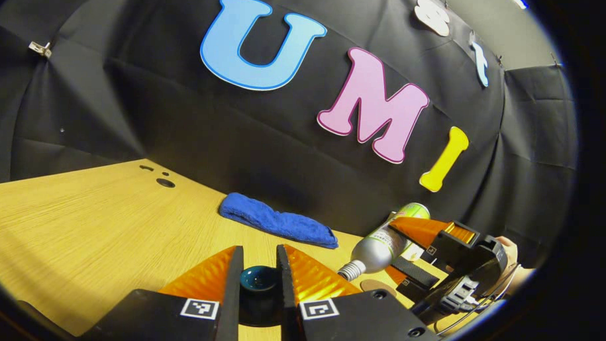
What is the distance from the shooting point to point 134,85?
1.533 ft

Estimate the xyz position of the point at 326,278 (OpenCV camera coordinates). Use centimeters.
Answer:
(1.5, 6.5, 10.1)

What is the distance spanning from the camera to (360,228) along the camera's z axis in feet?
2.729

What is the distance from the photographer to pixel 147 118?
0.535m

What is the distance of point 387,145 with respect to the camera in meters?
0.724

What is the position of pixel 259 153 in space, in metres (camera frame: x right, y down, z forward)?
(-0.134, -0.057, 0.649)

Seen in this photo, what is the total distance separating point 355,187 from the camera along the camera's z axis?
75.4cm

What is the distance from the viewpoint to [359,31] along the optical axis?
599mm

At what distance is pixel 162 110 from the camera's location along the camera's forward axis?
0.540 m

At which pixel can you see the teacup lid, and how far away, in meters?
[259,280], 0.112 meters

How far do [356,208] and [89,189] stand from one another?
32.01 inches

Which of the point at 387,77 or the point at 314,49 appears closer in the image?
the point at 314,49

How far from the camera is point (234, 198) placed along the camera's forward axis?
2.022ft

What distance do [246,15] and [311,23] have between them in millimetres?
219

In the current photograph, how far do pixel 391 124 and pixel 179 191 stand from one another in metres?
0.727

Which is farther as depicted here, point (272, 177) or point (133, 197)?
point (272, 177)

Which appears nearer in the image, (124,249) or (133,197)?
(124,249)

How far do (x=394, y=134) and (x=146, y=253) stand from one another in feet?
2.588
